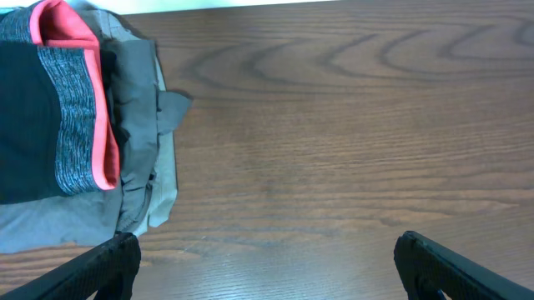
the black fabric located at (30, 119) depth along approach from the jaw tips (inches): 7.0
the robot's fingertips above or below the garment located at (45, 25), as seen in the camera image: below
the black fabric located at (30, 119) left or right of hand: left
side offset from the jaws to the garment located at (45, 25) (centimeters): 24.0 to the left
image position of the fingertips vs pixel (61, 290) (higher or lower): higher
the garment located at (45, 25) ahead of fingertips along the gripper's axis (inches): 9.7
